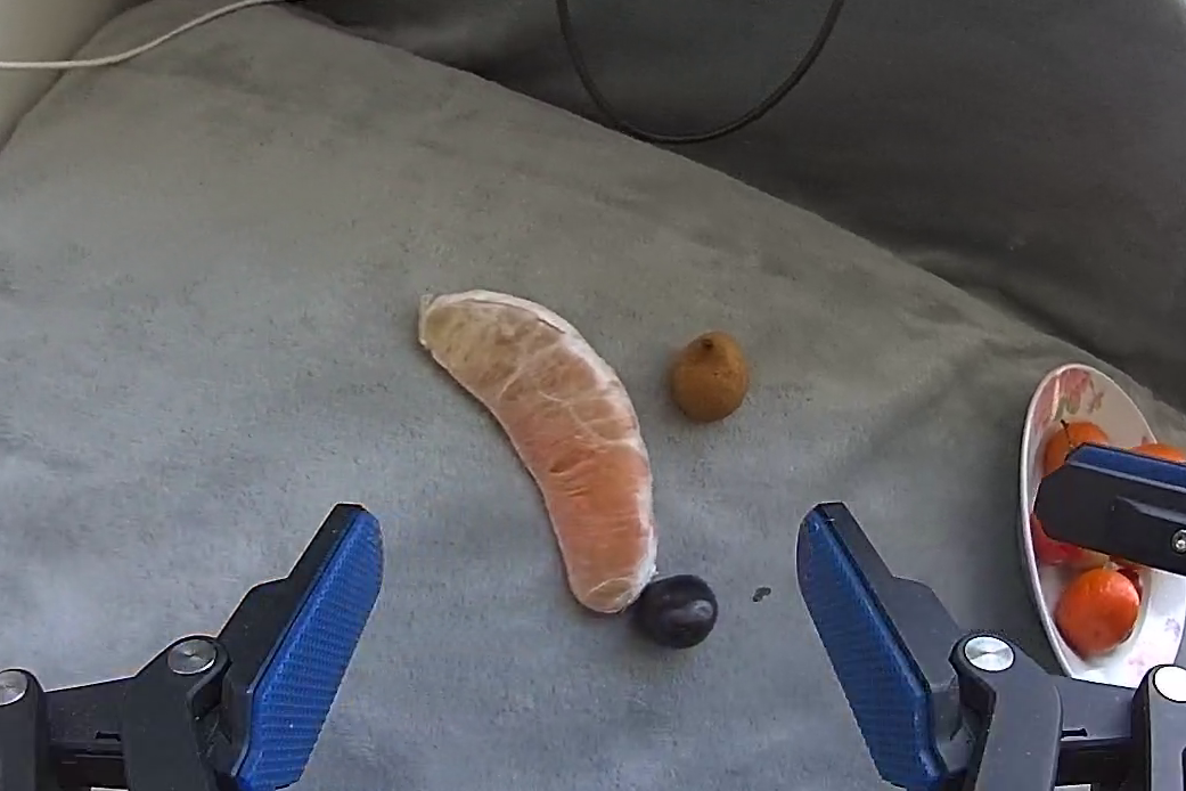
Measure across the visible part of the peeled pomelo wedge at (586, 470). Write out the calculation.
Actual span ≈ 10.0 cm
Endpoints: (478, 291), (651, 576)
Span in pixels = √((651 − 478)² + (576 − 291)²) = 333 px
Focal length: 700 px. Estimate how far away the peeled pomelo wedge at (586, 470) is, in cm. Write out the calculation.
Distance from the camera = focal length × actual span / span in pixels = 700 × 10.0 / 333 = 21.0 cm
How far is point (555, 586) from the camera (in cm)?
19.9
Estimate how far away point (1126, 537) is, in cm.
12.0
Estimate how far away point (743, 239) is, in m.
0.285
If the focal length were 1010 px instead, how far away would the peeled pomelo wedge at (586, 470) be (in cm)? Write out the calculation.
Distance from the camera = focal length × actual span / span in pixels = 1010 × 10.0 / 333 = 30.3 cm
